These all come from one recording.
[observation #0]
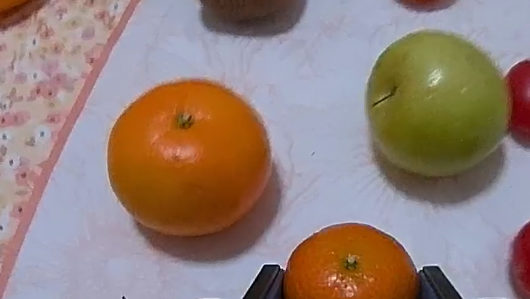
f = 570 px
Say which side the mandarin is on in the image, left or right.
right

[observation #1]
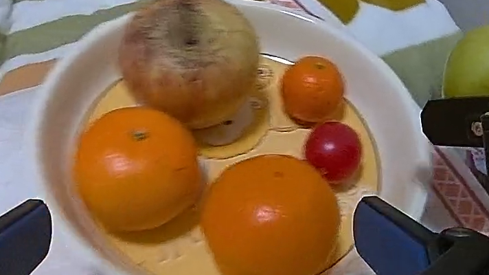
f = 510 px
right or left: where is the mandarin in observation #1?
left

